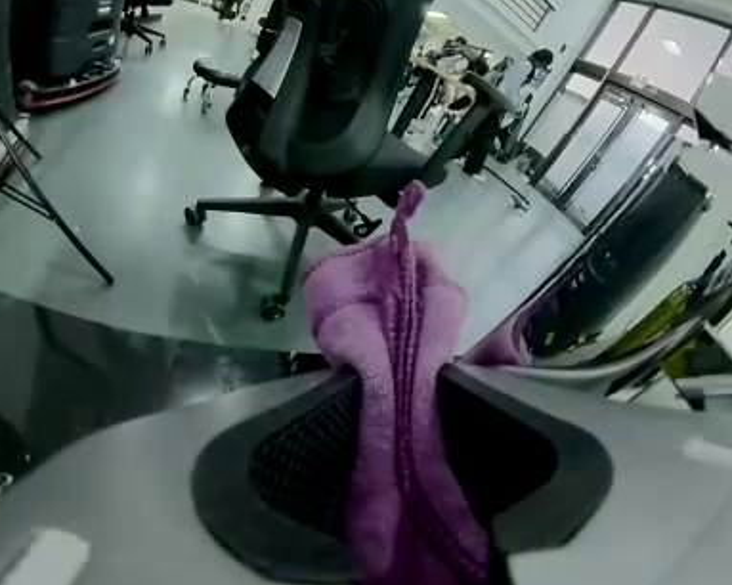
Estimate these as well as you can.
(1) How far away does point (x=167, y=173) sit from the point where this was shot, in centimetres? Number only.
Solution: 89.4
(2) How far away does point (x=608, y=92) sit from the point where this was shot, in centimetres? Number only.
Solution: 295.5
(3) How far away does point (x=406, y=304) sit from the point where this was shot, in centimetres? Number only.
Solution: 10.8
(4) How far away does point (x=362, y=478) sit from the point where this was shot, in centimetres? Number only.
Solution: 10.8
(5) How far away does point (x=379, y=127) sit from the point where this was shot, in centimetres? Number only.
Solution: 46.0
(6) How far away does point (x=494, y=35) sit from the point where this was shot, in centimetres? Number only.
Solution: 355.9
